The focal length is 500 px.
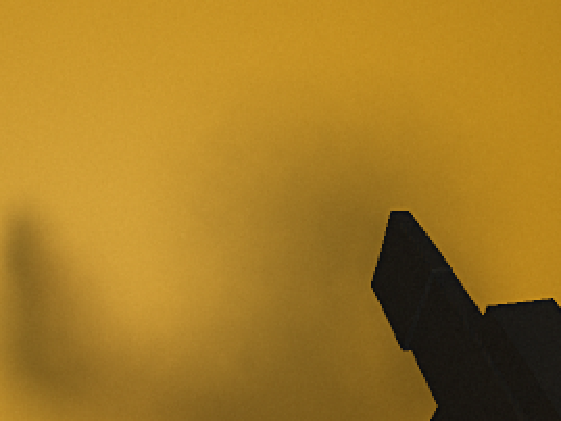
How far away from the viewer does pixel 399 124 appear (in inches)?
5.63

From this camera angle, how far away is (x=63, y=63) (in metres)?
0.128

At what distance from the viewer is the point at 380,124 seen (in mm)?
142

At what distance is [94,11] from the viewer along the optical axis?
0.130 metres

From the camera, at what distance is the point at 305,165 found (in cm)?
13.7

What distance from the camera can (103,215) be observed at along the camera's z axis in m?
0.127

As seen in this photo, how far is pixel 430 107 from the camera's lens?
0.145m
